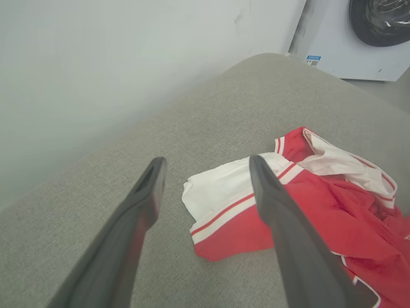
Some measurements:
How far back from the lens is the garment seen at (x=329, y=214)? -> 22.6 cm
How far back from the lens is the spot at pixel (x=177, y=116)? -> 38.5 cm
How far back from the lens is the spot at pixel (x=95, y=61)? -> 38.5 cm
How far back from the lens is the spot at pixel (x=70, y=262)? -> 22.4 cm
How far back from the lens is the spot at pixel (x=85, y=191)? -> 28.2 cm
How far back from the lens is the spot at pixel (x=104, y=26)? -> 36.0 cm
